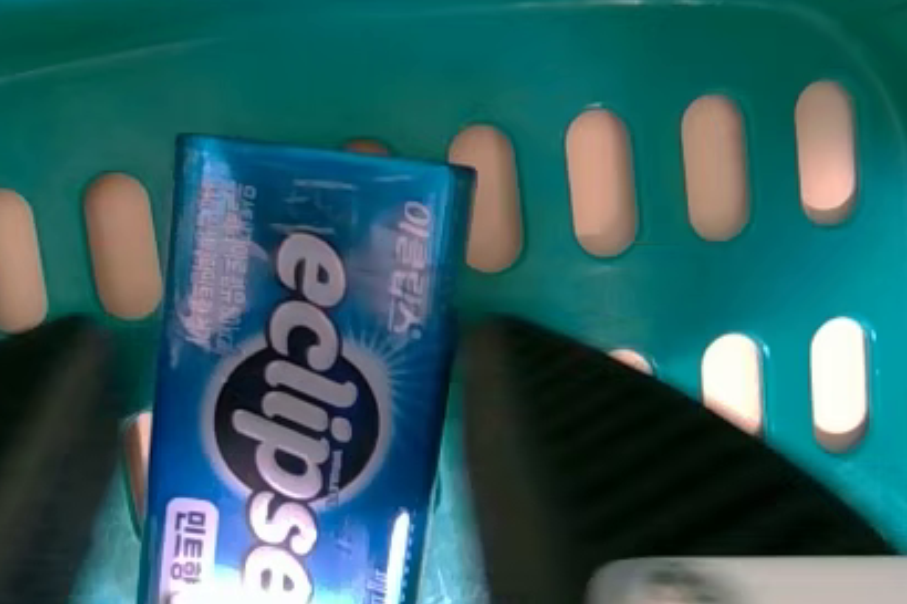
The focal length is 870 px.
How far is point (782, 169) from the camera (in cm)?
13.4
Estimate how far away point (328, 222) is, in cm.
11.2
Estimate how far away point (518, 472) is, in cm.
9.1
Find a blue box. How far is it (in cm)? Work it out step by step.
Pixel: (315, 259)
Edge pixels: (154, 415), (435, 447)
Apparent size = √((435 - 154)² + (447 - 415)²) = 283 px
Actual size ≈ 3.7 cm
Depth = focal length · actual size / apparent size = 870 · 3.7 / 283 = 11.4 cm
